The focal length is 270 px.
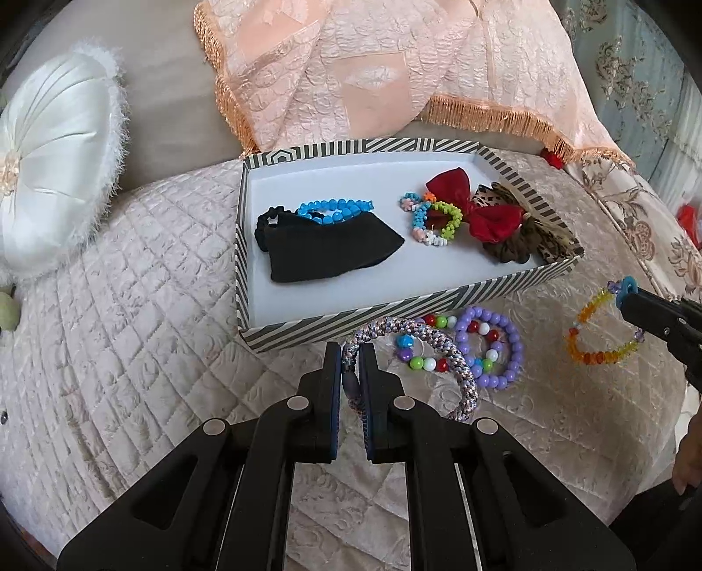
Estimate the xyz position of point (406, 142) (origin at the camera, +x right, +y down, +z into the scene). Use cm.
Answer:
(7.7, -18.9, 31.2)

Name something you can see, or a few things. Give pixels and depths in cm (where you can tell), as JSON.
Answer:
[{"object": "bed cover", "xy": [132, 308], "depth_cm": 20.1}, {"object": "peach throw", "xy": [394, 66], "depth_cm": 28.4}, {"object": "matt black cloth pouch", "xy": [334, 255], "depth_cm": 20.0}, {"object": "satiny red bow", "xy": [473, 207], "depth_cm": 23.5}, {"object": "round cushion", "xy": [48, 163]}, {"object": "braided bracelet", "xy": [442, 356]}]

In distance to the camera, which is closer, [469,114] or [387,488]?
[387,488]

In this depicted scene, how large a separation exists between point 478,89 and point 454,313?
0.379 m

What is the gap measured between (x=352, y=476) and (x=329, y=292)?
5.31 inches

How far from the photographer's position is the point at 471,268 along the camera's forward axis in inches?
9.04

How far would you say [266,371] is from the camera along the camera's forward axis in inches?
6.87

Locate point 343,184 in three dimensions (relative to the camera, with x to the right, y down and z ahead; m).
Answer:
(-0.005, -0.118, 0.295)

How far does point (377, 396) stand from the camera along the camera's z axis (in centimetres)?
8.5

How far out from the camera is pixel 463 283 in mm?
220

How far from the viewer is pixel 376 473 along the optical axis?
0.134m

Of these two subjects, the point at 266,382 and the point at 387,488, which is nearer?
the point at 387,488

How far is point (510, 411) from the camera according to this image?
15.3cm

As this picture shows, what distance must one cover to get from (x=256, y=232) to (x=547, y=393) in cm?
28.6

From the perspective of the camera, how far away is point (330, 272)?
207mm

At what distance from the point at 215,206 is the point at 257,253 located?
11.3 centimetres

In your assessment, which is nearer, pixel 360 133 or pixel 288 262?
pixel 288 262

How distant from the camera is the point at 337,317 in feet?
0.528
